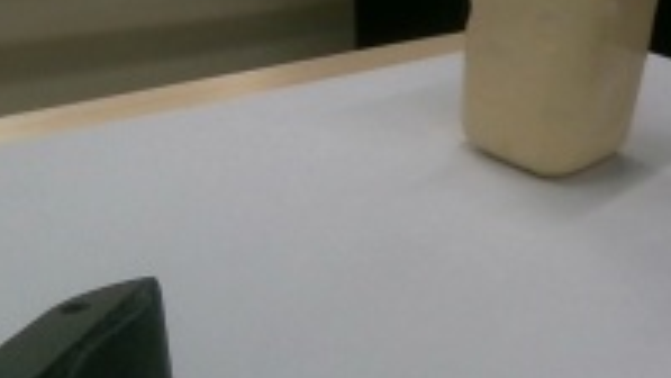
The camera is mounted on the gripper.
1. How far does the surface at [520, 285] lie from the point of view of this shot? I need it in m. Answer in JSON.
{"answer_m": 0.301}
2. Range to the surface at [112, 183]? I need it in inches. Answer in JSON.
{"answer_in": 15.1}
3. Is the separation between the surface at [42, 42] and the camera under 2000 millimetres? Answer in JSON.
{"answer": true}
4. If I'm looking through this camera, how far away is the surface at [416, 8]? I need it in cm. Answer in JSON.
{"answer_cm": 143.2}
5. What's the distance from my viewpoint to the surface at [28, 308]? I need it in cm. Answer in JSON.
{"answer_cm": 28.9}
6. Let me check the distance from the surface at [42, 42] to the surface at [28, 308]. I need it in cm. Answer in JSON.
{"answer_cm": 132.2}
